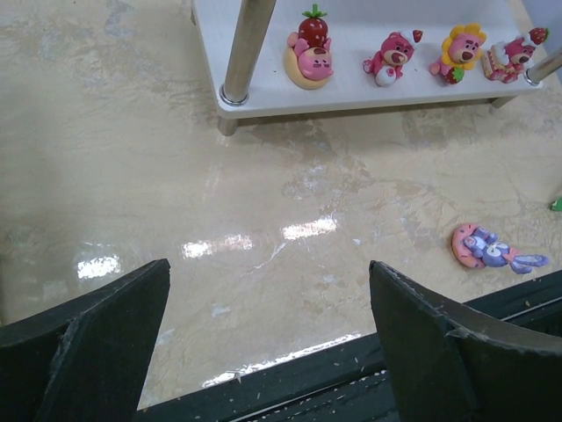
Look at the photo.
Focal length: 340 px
Prompt: how far left-right is the shelf leg located at 226,125 relative to the hand
Reply in plain English.
Response: Roughly 0.059 m to the left.

Prompt: how far left-right is the pink donut relative to the hand
Reply in plain English.
Response: Roughly 0.241 m to the right.

Prompt: how far left-right is the purple bunny toy relative to the hand
Reply in plain English.
Response: Roughly 0.266 m to the right.

Prompt: Teleop check — nudging the hand 0.4 m forward, would it still be short of the purple bunny toy? Write 1 for yes and 0 for no.
Response: 0

